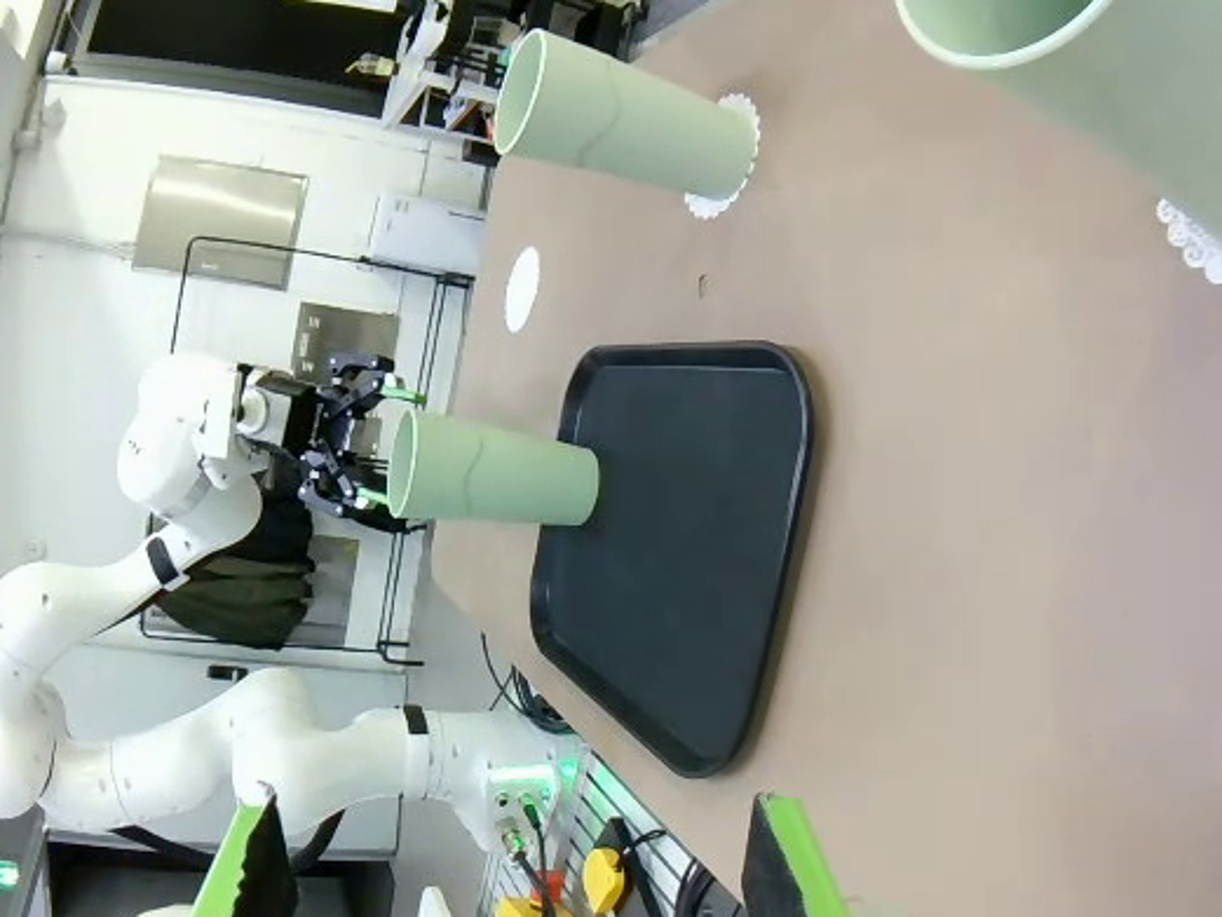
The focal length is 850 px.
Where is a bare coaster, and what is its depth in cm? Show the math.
Pixel: (524, 282)
Edges: (511, 332), (532, 247)
Size in pixels = √((532 - 511)² + (332 - 247)²) = 88 px
Physical size ≈ 9.9 cm
Distance = focal length · physical size / size in pixels = 850 · 9.9 / 88 = 95.6 cm
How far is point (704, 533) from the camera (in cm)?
53.1
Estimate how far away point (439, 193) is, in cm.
408.9
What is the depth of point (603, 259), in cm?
70.9
